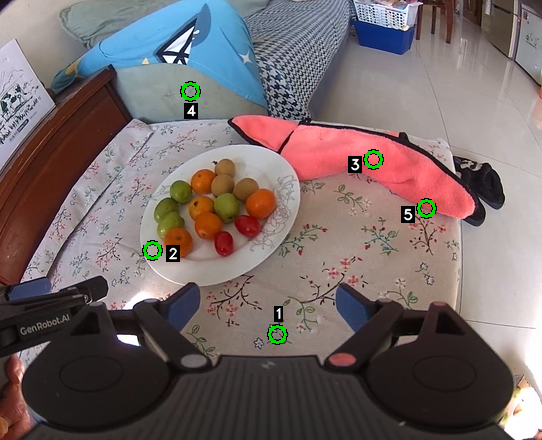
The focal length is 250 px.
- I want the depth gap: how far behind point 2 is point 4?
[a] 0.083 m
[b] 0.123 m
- b
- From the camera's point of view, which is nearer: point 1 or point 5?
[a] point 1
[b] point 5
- a
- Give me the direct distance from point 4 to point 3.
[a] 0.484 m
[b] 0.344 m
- b
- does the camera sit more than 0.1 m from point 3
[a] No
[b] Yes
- b
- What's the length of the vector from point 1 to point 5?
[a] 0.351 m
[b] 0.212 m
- b
